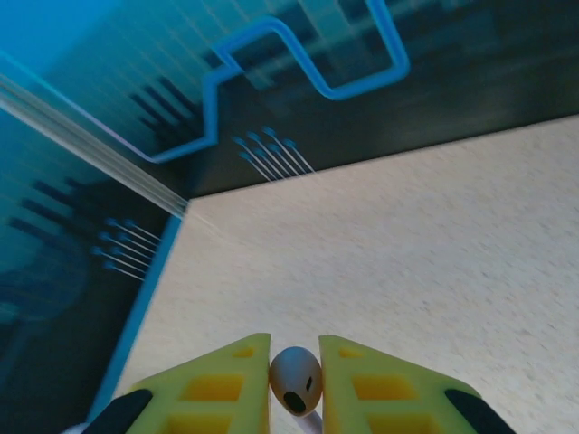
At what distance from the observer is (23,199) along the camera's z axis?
686 mm

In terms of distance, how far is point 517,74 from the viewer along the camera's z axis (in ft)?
1.409

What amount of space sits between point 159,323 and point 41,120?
477 mm

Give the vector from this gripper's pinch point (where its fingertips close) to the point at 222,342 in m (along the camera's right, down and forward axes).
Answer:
(-0.120, 0.176, 0.519)

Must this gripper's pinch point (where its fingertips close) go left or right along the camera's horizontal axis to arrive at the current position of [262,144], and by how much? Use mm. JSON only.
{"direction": "left", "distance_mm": 54}

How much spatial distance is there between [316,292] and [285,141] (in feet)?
0.900

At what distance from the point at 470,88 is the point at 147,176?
0.719 metres

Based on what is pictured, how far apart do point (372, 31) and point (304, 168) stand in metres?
0.308

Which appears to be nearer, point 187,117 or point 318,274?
point 318,274

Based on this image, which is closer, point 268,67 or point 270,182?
point 268,67

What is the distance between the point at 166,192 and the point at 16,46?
41.2 cm

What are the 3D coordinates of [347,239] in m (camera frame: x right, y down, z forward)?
(0.091, 0.030, 0.567)

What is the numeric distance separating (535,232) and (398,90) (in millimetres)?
251

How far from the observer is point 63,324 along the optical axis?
0.721 metres

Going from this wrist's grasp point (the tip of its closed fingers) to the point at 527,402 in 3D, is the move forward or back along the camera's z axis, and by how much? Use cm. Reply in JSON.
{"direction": "forward", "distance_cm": 25.1}

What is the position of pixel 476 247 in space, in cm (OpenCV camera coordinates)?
(23.5, 3.4, 44.6)

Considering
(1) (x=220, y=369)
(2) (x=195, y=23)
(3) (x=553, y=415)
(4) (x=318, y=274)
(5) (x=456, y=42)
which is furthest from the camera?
(4) (x=318, y=274)

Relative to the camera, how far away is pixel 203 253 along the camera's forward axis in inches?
30.37

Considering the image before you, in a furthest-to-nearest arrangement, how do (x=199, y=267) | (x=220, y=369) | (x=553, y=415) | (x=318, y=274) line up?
(x=199, y=267)
(x=318, y=274)
(x=553, y=415)
(x=220, y=369)

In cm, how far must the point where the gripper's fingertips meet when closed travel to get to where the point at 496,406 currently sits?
36.8

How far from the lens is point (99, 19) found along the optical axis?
1.652 ft

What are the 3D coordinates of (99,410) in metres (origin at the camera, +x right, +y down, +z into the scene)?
(-0.394, 0.392, 0.724)

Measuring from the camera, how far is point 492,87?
452 millimetres

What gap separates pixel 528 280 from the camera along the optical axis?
15.52 inches

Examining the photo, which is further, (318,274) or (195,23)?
(318,274)

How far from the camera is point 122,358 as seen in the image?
76.3cm

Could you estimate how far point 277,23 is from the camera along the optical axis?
447 mm
